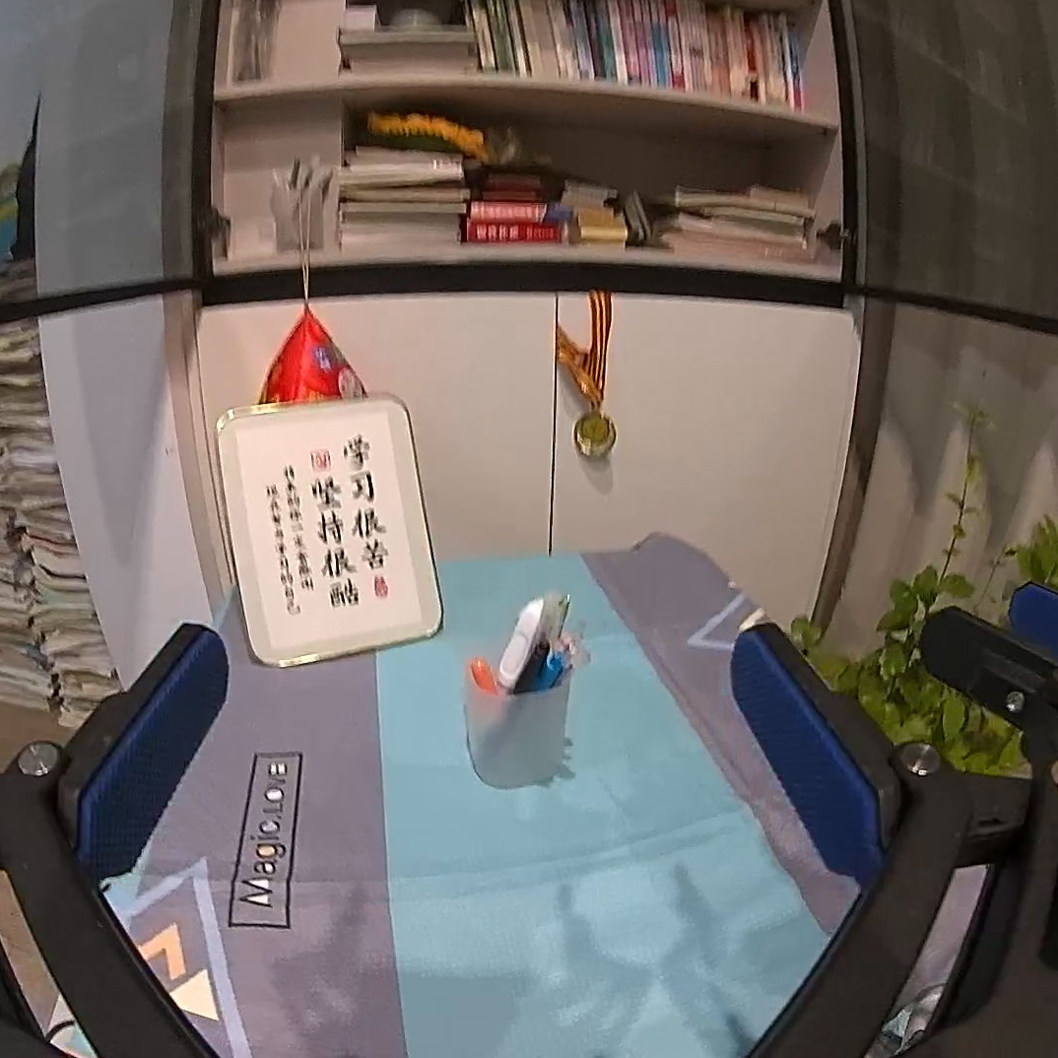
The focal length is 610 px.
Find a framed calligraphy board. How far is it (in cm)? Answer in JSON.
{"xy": [332, 528], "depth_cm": 56.5}
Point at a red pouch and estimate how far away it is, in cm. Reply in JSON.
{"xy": [309, 365], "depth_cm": 75.4}
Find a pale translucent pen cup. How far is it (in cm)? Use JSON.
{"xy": [519, 730], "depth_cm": 38.2}
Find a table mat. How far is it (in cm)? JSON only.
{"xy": [583, 897], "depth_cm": 29.8}
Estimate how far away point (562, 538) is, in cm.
94.8
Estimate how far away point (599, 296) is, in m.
0.838
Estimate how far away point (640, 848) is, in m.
0.334
